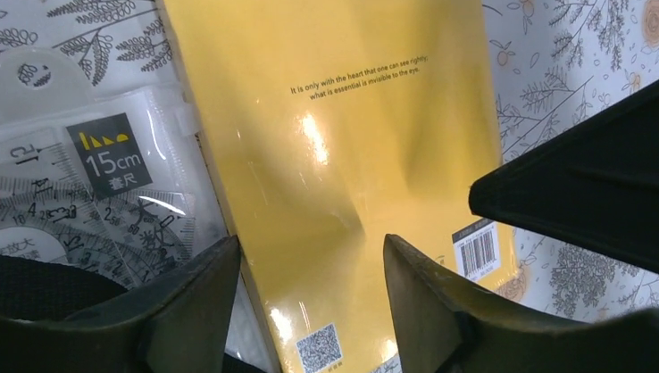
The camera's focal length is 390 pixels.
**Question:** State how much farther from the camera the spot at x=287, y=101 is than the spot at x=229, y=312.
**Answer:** 2.3 cm, approximately.

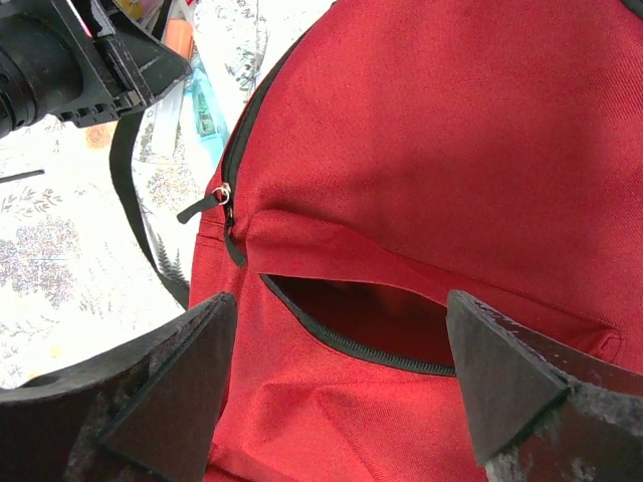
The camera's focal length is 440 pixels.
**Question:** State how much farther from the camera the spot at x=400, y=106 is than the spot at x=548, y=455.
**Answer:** 19.0 cm, approximately.

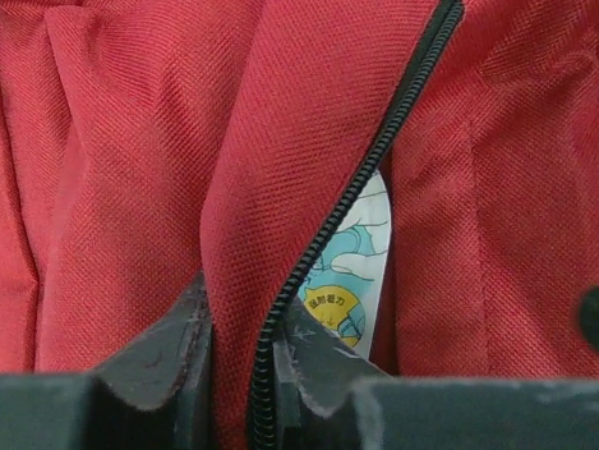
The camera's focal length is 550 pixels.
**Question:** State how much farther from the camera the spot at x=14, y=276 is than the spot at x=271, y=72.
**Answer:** 6.0 cm, approximately.

